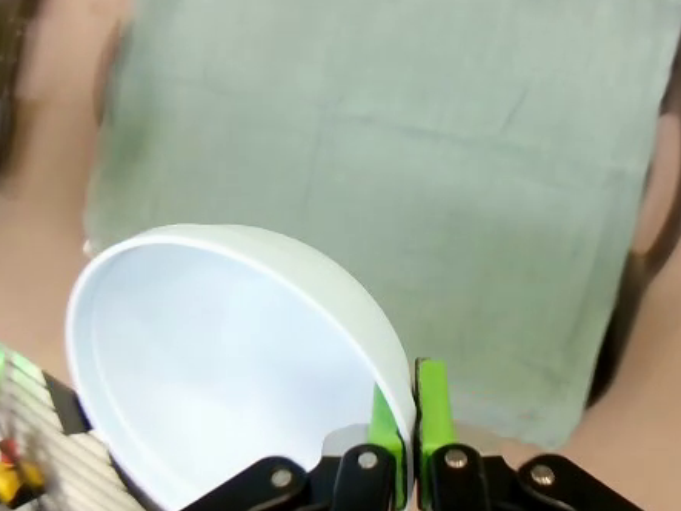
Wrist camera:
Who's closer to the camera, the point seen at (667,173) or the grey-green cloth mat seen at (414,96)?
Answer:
the point seen at (667,173)
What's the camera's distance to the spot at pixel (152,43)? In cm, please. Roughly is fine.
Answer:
39 cm
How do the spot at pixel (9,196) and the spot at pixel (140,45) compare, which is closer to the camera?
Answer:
the spot at pixel (140,45)
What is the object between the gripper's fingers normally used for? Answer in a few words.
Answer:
Holding or serving food.
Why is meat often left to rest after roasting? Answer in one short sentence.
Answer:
Resting helps the meat keep its juices when it is cut.
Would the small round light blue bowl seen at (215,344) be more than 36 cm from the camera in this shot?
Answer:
no
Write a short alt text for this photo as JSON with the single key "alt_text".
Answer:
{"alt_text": "A gripper with green fingertips holds a white bowl by its rim near a pale green cloth."}
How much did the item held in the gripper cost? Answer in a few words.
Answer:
Can't tell from the photo.
